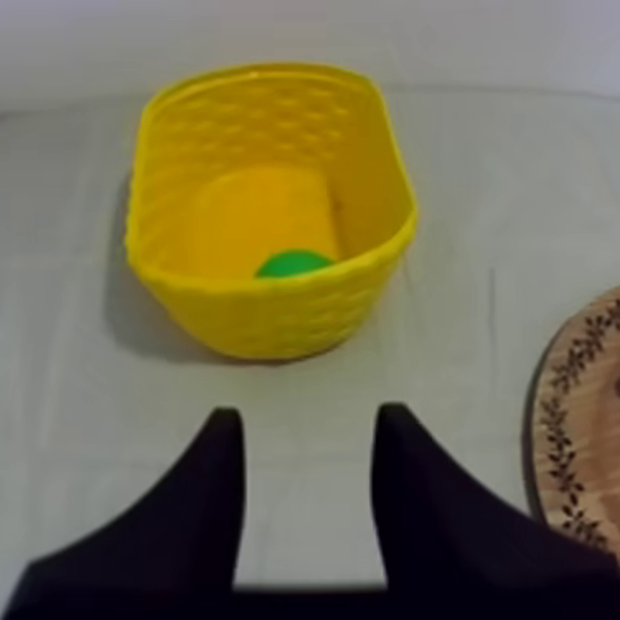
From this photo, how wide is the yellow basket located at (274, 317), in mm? 198 mm
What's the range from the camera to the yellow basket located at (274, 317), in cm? 41.3 cm
